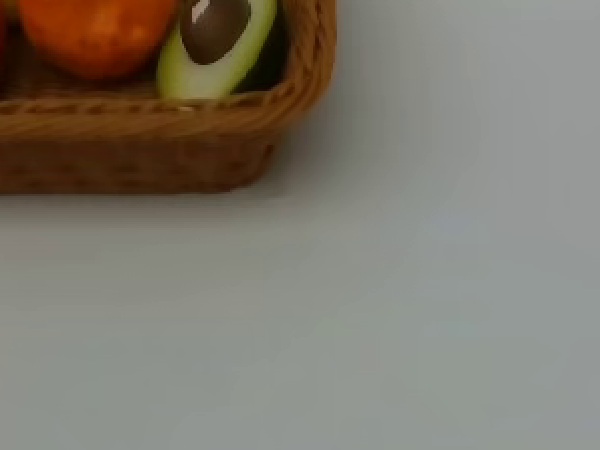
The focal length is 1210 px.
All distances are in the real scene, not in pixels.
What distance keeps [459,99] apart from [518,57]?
1.71 inches

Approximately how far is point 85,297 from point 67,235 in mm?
40

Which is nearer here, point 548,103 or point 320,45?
point 320,45

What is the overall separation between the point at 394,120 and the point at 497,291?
0.12 m

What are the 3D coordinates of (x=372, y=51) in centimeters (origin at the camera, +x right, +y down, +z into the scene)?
(3.6, -8.7, 62.2)

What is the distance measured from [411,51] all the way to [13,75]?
19.7 centimetres

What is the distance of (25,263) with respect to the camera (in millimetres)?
524

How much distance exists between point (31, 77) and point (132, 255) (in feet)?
0.41

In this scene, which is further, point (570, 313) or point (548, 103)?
point (548, 103)

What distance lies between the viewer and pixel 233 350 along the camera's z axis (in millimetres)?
485

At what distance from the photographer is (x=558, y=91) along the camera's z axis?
0.59 m

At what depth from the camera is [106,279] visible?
20.28 inches

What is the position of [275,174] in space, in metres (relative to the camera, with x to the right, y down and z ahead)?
(-0.011, -0.023, 0.560)

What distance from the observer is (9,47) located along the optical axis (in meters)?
0.61

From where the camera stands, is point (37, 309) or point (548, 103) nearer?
point (37, 309)

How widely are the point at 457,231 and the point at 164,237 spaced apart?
12.7 centimetres

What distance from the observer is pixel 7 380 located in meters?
0.48

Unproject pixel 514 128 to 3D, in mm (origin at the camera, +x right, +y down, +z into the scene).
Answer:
(99, -44, 576)

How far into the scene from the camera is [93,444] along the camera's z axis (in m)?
0.45

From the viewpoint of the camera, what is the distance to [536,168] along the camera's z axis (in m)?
0.56

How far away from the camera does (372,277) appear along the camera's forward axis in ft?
1.68
